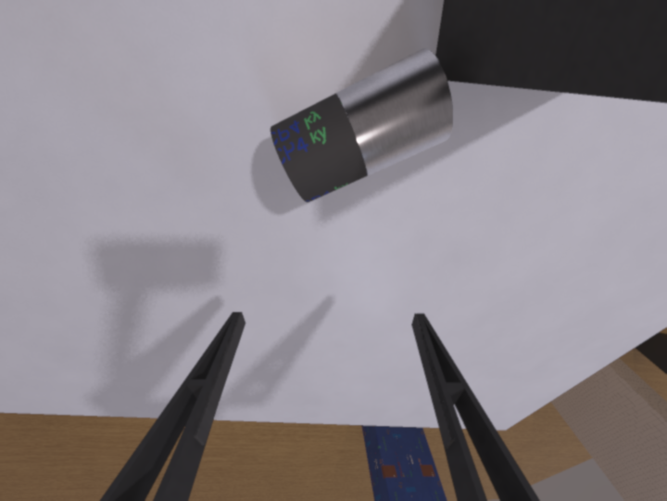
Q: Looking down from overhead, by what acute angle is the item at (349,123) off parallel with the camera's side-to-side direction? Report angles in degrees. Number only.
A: 23
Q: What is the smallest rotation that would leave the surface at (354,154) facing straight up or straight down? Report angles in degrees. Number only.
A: 6
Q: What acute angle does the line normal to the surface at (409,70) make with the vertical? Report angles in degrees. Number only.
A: 57
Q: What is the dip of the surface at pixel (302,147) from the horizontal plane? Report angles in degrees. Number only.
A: 28
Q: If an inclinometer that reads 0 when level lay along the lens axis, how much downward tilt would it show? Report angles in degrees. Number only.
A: 54
